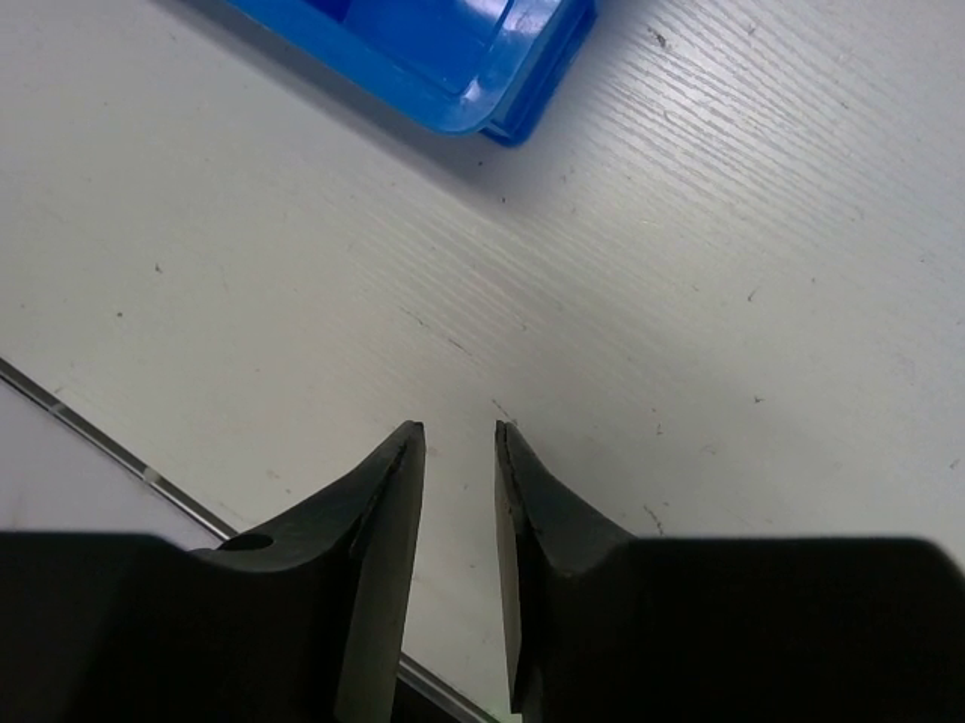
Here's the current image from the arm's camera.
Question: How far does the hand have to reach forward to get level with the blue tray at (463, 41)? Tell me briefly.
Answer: Estimated 15 centimeters.

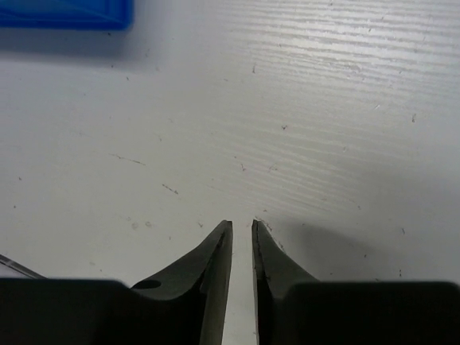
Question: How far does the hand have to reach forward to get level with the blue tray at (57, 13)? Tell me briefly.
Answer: Estimated 14 centimeters.

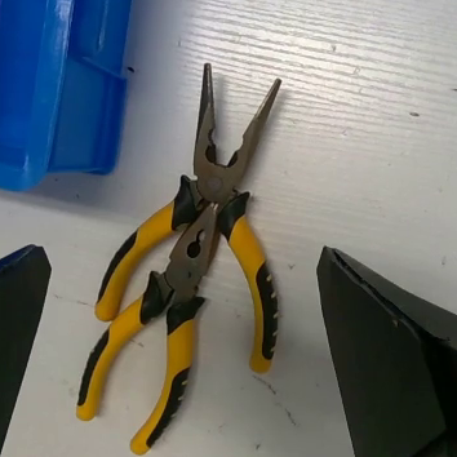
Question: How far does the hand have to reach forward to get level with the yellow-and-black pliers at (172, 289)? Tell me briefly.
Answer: Estimated 5 centimeters.

